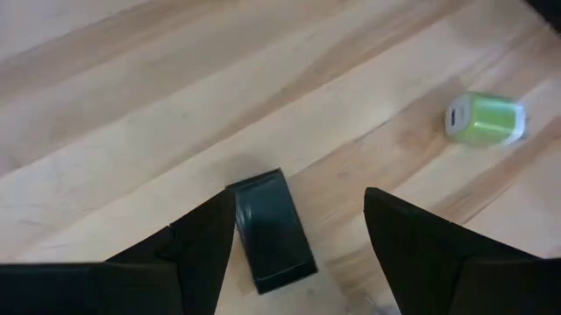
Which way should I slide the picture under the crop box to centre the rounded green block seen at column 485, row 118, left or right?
left
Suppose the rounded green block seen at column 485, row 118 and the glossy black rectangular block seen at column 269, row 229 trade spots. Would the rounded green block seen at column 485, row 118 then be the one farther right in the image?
no
